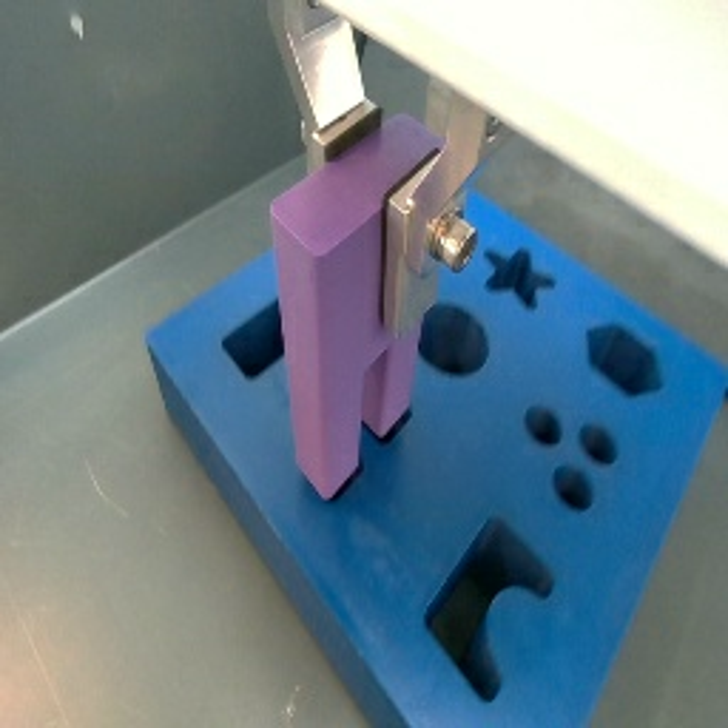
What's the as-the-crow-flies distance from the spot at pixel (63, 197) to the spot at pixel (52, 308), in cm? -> Estimated: 6 cm.
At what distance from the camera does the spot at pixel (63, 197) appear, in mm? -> 297 mm, roughly.
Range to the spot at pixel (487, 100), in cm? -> 7 cm from the camera.
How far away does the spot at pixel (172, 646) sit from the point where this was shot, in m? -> Looks like 0.20 m.
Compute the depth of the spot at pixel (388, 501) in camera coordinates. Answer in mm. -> 191 mm, roughly.
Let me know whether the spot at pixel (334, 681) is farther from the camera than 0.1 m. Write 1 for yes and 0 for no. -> 1
